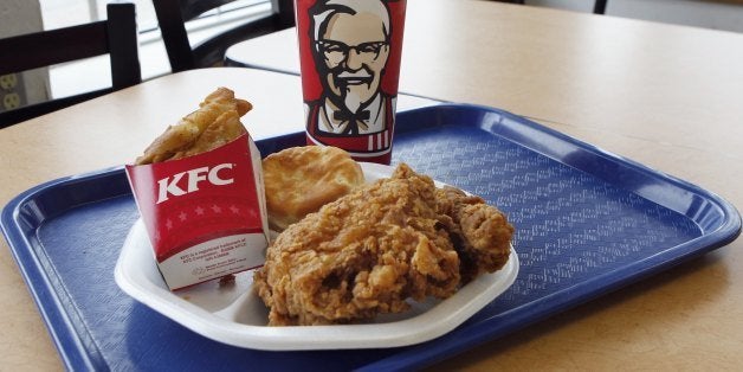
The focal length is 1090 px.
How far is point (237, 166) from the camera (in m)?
0.728
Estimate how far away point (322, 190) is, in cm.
76.9
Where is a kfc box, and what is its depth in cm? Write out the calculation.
Location: (204, 212)
Edges: (178, 288), (243, 134)
Size in the image = √((243 - 178)² + (288 - 134)²) = 167 px
Actual size ≈ 11.0 cm
Distance = focal length · actual size / size in the image = 1090 · 11.0 / 167 = 71.8 cm
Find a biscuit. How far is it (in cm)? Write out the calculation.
Location: (307, 181)
Edges: (266, 200), (353, 160)
Size in the image = √((353 - 266)² + (200 - 160)²) = 96 px
Actual size ≈ 6.8 cm
Distance = focal length · actual size / size in the image = 1090 · 6.8 / 96 = 77.2 cm
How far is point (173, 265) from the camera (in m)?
0.712
